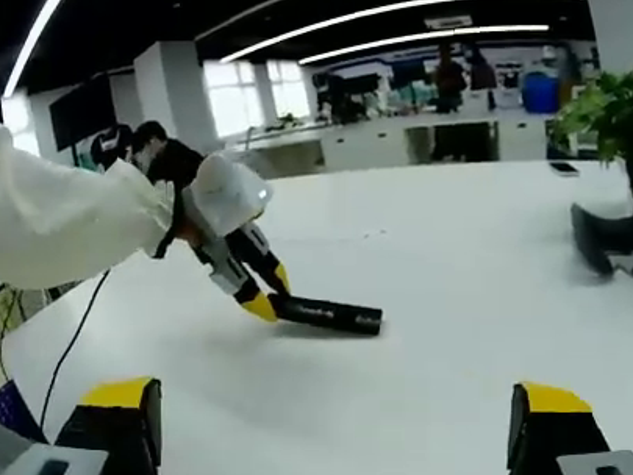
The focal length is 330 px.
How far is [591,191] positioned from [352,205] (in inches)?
23.72

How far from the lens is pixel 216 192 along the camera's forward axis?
0.293 m

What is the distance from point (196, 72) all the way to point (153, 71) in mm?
513

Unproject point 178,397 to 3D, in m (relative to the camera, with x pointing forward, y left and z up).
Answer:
(0.322, 0.158, -0.182)

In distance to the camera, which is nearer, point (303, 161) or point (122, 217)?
point (122, 217)

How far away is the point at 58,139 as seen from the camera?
152.8 cm

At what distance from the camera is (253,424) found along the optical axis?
0.277 meters

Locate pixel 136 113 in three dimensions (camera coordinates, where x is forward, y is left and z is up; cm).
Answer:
(380.0, 247.2, 166.4)

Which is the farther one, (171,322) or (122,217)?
(171,322)

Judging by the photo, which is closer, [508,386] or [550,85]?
[508,386]

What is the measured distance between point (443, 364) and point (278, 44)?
16.360 feet

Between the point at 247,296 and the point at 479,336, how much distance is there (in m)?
0.260

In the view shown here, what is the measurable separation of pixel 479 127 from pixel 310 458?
105.97 inches

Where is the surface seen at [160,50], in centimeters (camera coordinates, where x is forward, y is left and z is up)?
(290.3, 174.0, 201.8)

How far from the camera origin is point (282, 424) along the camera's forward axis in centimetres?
27.2

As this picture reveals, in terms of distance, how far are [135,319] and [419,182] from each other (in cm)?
77.9

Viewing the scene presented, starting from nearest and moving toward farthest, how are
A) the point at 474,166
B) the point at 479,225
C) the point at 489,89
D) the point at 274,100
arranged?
the point at 479,225
the point at 474,166
the point at 489,89
the point at 274,100

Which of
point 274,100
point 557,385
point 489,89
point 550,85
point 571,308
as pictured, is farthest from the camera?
point 274,100

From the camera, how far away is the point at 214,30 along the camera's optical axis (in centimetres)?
313.0

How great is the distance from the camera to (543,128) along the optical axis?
1863mm

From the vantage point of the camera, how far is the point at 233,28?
10.850 ft

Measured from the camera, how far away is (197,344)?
0.414 meters

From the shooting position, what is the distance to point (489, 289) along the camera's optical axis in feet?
1.257
